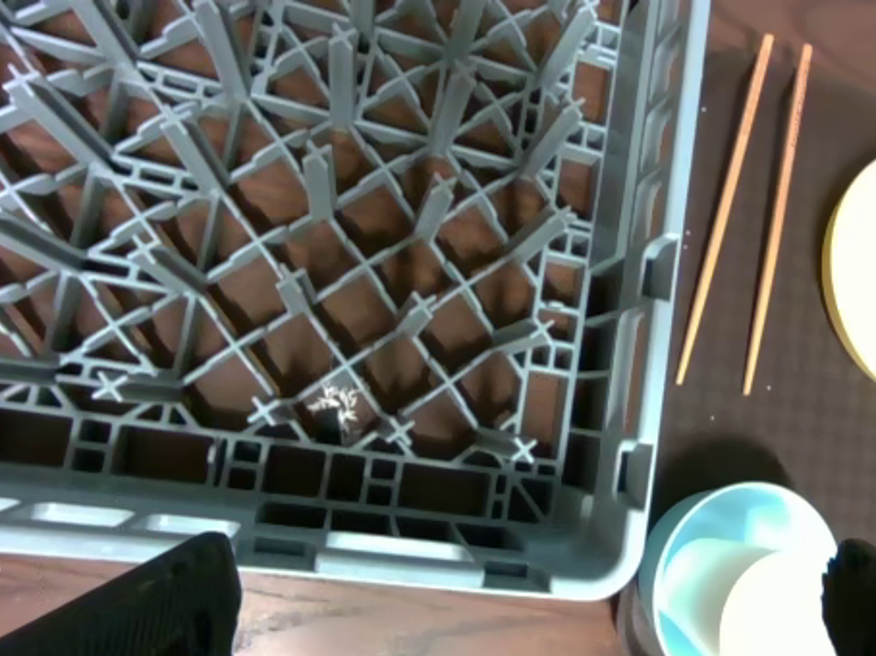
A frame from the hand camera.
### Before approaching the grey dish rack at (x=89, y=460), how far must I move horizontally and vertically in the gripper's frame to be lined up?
206 millimetres to the left; 102 millimetres down

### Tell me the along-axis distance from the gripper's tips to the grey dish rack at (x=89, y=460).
166 millimetres

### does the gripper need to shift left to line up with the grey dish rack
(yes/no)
Yes

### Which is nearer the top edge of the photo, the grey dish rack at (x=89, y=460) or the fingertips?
The grey dish rack at (x=89, y=460)

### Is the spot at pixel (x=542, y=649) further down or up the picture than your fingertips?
Down

